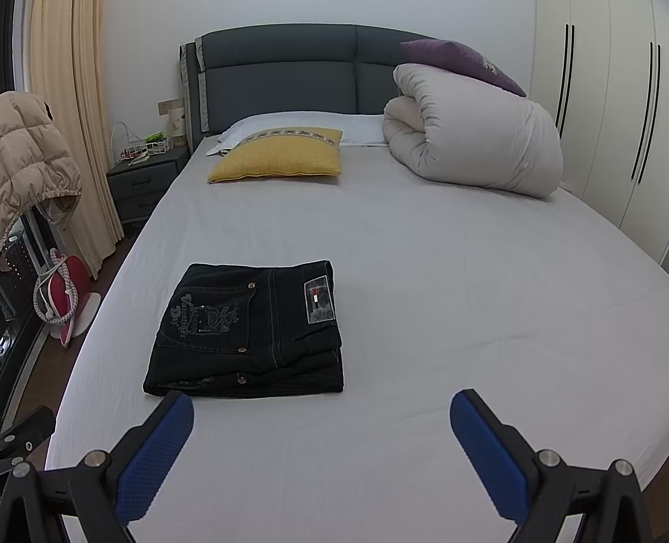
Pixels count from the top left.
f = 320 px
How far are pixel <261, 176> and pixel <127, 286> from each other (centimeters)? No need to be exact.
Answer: 60 cm
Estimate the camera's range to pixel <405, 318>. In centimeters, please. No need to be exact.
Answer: 47 cm
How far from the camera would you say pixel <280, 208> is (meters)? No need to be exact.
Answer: 0.78 m
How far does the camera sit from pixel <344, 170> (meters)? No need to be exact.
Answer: 1.05 m
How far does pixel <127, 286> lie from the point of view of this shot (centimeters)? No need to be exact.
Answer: 50 cm
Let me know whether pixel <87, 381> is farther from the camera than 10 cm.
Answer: yes
